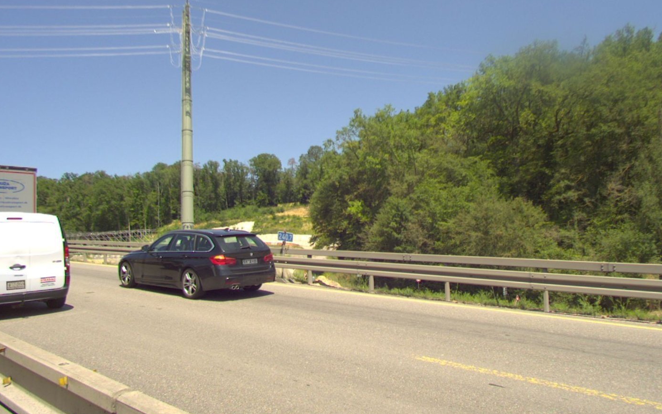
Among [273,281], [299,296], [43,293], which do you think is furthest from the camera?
[299,296]

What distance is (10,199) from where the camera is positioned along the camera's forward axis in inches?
747

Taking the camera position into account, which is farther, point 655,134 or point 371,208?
point 371,208

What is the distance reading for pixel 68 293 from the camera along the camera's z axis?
6.97 meters

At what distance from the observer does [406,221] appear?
2046 inches

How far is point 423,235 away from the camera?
49.2m

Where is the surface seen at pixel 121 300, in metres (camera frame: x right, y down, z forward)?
(-4.36, 1.89, 9.80)

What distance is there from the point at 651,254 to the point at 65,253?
39.9 m

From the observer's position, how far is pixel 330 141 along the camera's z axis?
2780 inches

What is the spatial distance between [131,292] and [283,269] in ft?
14.8

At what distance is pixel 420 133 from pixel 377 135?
38.3 ft

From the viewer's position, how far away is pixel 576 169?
4832 centimetres

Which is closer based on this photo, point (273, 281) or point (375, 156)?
point (273, 281)

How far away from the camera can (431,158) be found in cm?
6195

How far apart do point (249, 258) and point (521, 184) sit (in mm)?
55151

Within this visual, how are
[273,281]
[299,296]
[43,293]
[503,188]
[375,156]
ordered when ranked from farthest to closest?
[375,156] → [503,188] → [299,296] → [273,281] → [43,293]

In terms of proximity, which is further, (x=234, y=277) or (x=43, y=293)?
(x=234, y=277)

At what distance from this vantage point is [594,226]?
154ft

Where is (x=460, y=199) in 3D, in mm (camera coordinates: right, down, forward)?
(12791, -698, 46925)

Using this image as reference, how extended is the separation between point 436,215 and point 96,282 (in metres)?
45.7

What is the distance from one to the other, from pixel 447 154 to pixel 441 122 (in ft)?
34.4

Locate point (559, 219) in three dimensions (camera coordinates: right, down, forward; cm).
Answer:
(2616, 143, 5425)

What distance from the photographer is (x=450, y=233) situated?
4421 centimetres
